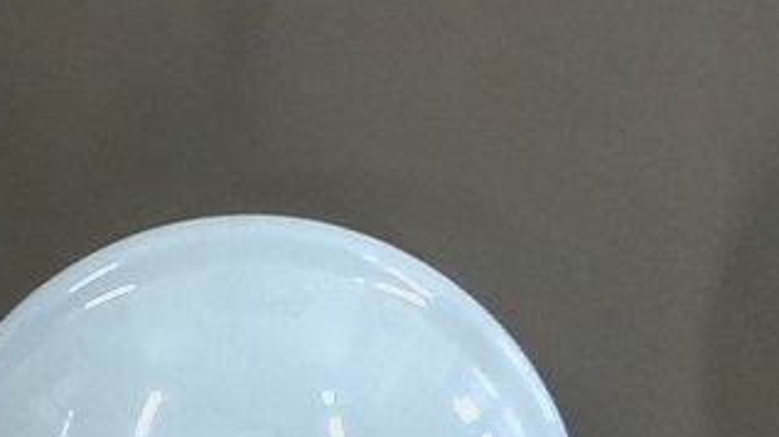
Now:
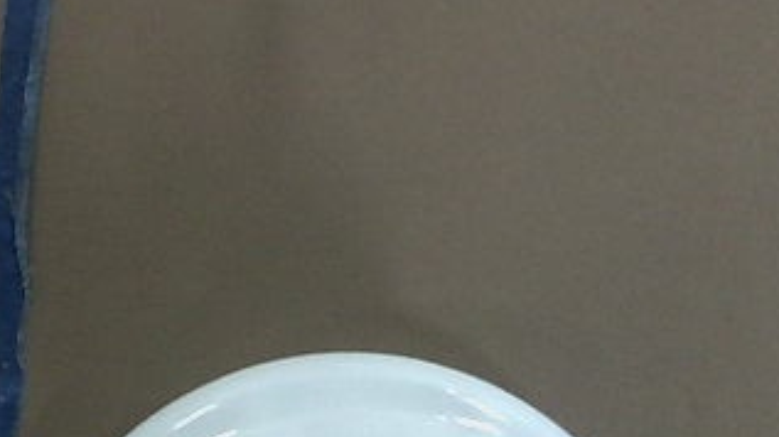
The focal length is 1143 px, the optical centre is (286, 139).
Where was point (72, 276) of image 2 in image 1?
out of view
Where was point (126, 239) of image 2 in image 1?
[20, 114]
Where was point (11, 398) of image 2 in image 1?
out of view
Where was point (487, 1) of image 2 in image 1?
out of view
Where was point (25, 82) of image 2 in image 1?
out of view
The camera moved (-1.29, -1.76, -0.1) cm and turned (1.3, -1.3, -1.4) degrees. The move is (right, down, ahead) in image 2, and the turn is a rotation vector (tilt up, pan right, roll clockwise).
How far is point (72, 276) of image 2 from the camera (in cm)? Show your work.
Match in image 1: out of view, so can't triangulate
Estimated depth ≈ 19.2 cm
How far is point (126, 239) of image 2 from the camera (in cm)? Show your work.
Match in image 1: (20, 114)
Lens distortion: small
Corrected for the turn = (20, 114) rotated by (-1.3, 1.3, 1.4) degrees = (48, 134)
Shift in y = 134 − 239 = -105 px
Pixels from centre = 134 − 139 = -5 px
Depth = (focal length × move down − pixels from centre × move ahead) ÷ shift = (1143 × (-1.76) − (-5) × (-0.1)) ÷ (-105) = (-2011.68 − 0.5) ÷ (-105) = -2012.18 ÷ (-105) = 19.2 cm
